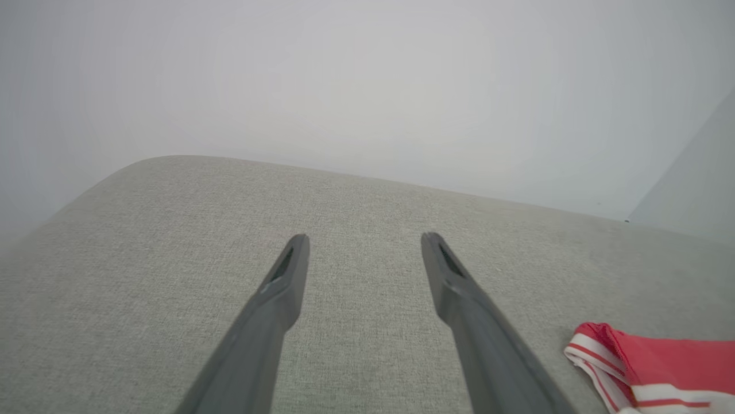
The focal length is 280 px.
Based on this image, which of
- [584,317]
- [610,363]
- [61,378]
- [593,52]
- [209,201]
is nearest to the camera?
[61,378]

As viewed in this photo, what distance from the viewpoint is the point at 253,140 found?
53.1 cm

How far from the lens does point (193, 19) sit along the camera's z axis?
42.3 cm

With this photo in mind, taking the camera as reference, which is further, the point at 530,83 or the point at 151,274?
the point at 530,83

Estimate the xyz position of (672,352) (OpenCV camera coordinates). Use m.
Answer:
(0.230, 0.116, 0.195)

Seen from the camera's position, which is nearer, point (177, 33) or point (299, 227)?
point (299, 227)

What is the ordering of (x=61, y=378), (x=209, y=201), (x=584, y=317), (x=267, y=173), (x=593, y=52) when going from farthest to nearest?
(x=593, y=52), (x=267, y=173), (x=209, y=201), (x=584, y=317), (x=61, y=378)

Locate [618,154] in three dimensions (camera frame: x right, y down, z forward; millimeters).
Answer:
(553, -94, 600)

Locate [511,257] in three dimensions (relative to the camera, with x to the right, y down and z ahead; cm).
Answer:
(15.3, 6.3, 29.4)

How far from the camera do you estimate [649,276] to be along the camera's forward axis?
298 millimetres

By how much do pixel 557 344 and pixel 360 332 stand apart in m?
0.15

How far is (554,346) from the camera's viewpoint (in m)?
0.21

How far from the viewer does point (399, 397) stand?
0.17 meters

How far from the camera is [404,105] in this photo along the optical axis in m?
0.52

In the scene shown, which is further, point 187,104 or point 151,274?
point 187,104

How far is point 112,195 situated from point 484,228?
16.90 inches

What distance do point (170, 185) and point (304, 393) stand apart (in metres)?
0.30

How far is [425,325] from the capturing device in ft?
0.70

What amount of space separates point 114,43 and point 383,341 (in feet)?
1.90

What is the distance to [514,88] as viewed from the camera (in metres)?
0.51

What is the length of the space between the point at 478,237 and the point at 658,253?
0.813 feet

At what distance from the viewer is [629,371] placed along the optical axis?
0.18 metres

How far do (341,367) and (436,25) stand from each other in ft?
1.59
